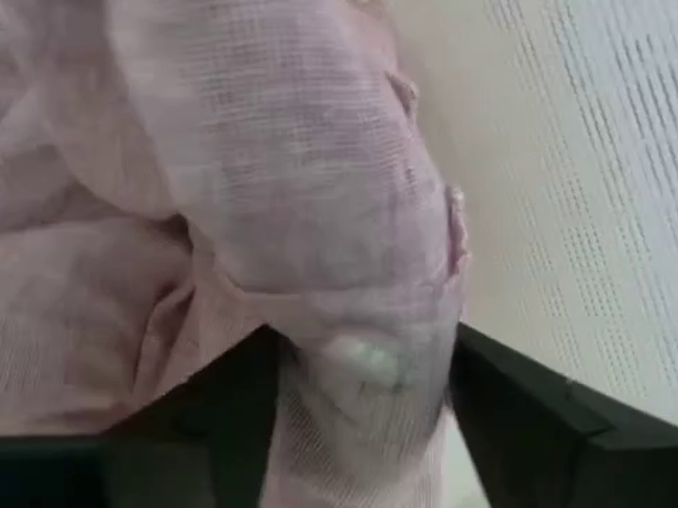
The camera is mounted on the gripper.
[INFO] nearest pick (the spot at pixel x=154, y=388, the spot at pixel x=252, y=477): The spot at pixel x=252, y=477.
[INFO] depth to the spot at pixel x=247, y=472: 7.5 centimeters.
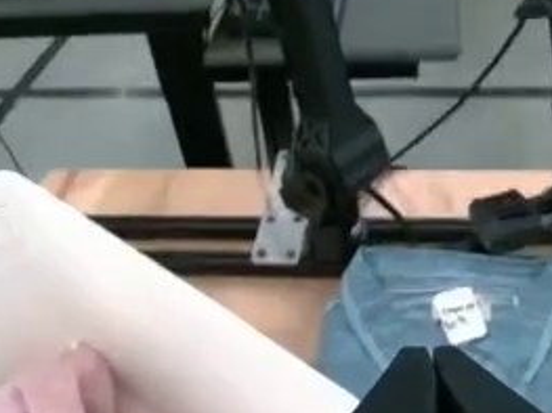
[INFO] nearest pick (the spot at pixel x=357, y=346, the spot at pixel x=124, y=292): The spot at pixel x=124, y=292.
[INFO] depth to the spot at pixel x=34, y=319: 60.5 centimeters.
